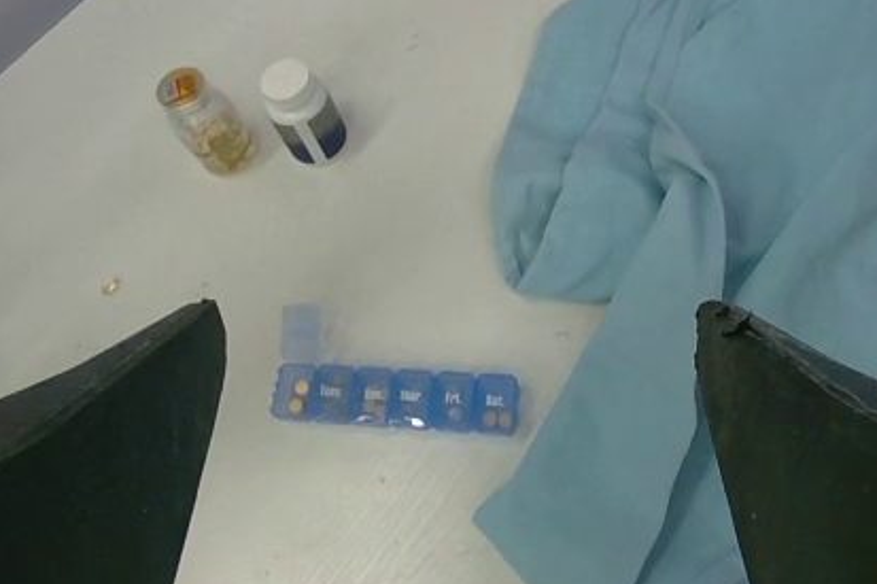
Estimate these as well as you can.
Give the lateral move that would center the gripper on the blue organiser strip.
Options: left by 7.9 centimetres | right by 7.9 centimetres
left by 7.9 centimetres
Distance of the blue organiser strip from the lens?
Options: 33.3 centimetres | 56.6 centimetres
56.6 centimetres
